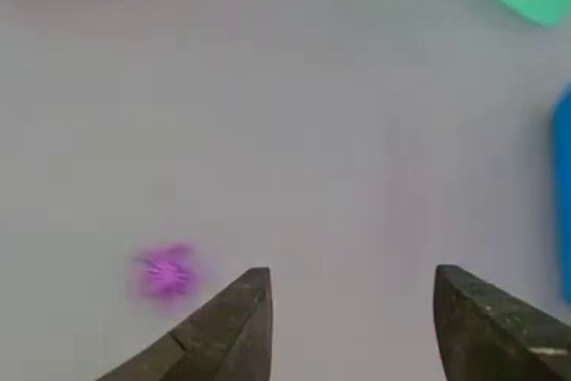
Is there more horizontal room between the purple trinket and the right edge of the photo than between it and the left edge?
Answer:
yes
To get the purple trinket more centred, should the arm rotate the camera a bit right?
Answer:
no
